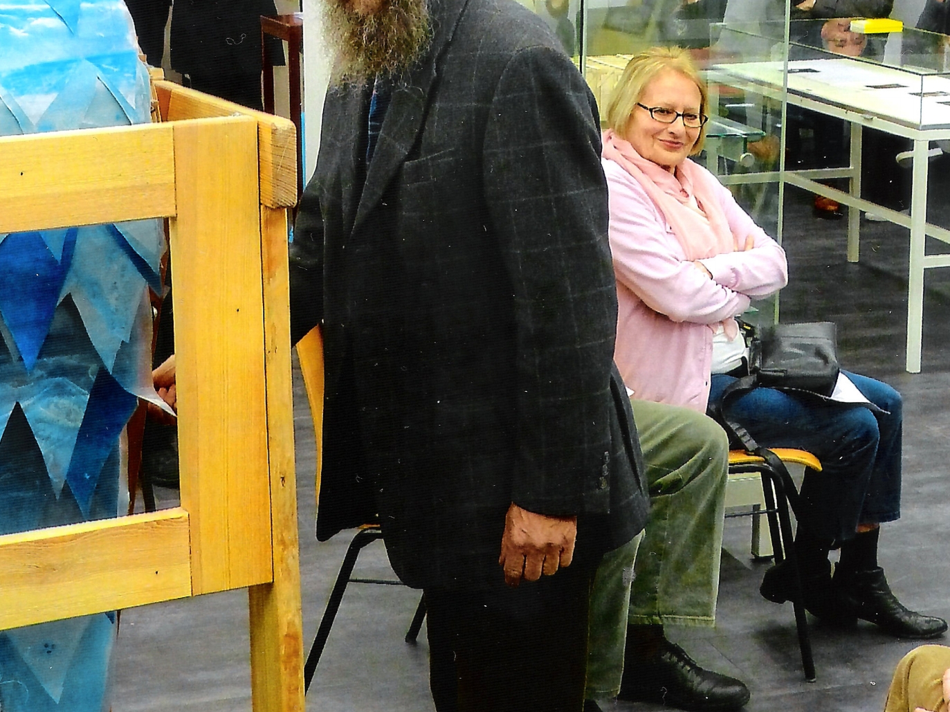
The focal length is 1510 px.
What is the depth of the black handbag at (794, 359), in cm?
293.0
